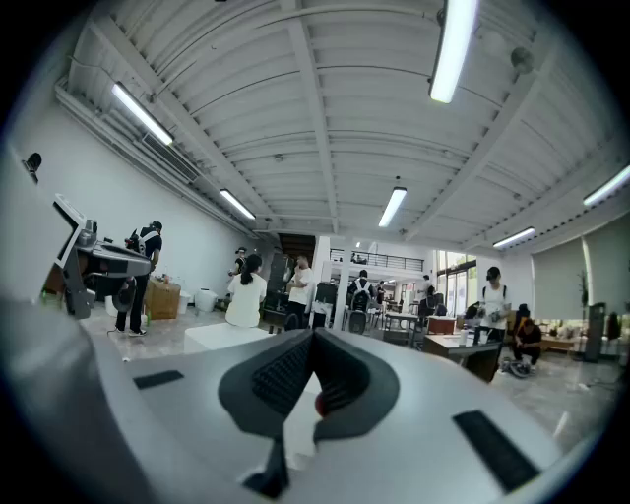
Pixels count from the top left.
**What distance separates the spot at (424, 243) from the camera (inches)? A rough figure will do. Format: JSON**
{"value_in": 136}

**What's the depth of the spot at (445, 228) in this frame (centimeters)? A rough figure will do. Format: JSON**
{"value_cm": 283}

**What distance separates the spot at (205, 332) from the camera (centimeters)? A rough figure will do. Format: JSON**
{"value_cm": 102}

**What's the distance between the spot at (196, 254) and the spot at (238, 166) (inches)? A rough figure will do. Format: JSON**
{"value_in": 100}

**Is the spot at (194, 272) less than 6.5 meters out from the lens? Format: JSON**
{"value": true}

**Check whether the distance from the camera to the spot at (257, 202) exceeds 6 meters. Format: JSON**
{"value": false}

